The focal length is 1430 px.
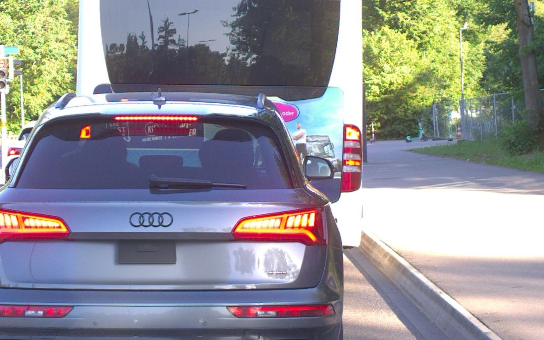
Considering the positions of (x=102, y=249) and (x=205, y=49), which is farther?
(x=205, y=49)

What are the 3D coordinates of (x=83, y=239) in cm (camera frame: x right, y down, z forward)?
(-87, 32, 658)

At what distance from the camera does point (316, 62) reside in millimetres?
12397

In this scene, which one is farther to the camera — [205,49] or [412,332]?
[205,49]

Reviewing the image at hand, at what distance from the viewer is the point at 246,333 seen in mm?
6501

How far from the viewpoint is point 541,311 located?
10012mm

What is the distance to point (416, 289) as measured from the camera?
1246cm

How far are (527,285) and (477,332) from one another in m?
2.13

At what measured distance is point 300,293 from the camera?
6.61 m

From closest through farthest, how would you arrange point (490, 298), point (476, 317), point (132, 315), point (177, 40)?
point (132, 315), point (476, 317), point (490, 298), point (177, 40)

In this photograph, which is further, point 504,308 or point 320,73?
point 320,73

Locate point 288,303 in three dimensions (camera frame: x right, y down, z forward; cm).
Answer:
(8, 61, 656)

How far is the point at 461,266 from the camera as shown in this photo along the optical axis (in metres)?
13.0

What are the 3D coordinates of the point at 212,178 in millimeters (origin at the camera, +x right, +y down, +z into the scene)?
(-296, 42, 7158)

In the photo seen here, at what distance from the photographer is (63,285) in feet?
21.6

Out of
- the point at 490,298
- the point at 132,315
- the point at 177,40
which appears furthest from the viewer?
the point at 177,40

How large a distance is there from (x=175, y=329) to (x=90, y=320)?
385 mm

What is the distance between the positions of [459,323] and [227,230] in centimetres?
388

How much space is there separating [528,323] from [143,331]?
12.3 feet

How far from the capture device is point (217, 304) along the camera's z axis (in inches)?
259

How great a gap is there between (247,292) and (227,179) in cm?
53

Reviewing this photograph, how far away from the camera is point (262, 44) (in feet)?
40.4

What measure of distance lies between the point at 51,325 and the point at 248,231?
39.1 inches
